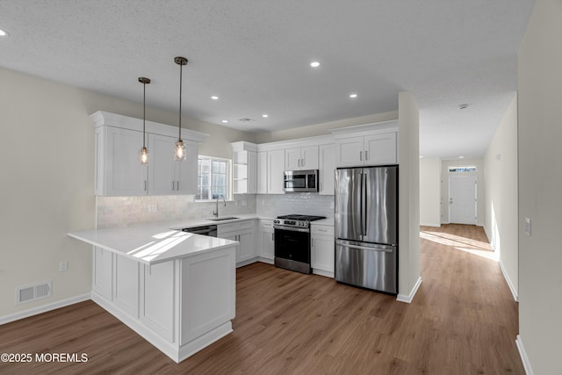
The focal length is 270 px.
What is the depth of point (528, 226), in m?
2.184
